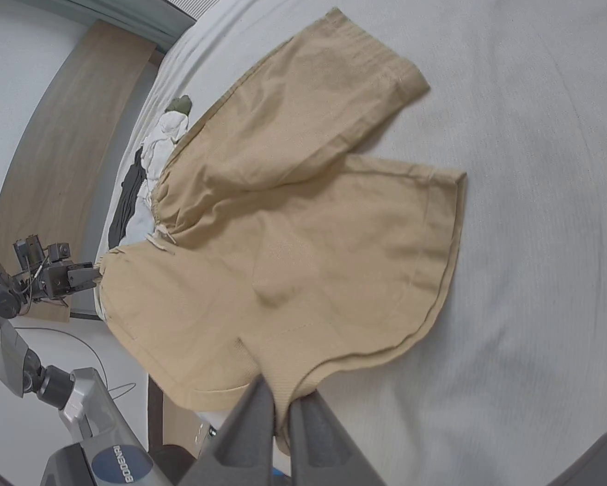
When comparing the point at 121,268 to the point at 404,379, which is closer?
the point at 404,379

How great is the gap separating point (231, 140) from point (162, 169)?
0.287m

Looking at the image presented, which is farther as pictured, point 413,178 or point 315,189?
point 315,189

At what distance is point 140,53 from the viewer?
0.909 metres

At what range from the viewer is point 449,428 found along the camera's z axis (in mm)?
121

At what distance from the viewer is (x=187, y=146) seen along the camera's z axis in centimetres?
41.3

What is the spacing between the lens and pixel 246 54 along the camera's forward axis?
1.286 ft

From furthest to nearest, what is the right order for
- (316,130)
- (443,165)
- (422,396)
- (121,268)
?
(121,268), (316,130), (443,165), (422,396)

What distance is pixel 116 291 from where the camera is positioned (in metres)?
0.254

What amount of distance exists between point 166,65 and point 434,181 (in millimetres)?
1318

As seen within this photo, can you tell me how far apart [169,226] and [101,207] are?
0.804m

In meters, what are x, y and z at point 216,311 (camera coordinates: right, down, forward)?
(-0.088, 0.070, 0.228)

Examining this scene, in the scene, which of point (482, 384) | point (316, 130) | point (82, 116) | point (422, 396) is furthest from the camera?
point (82, 116)

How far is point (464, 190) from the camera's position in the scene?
147 mm

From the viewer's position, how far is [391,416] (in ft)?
0.476

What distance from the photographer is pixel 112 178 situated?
0.861 m

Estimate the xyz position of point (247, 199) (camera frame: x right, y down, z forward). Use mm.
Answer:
(-64, -50, 267)

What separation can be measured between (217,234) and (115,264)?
16.7cm

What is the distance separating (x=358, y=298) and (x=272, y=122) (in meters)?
0.215

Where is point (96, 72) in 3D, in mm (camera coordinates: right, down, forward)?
(-969, -838, 747)

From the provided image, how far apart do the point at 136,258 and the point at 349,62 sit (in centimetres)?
37.0

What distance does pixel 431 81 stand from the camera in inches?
6.74

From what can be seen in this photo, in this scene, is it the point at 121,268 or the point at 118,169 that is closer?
the point at 121,268
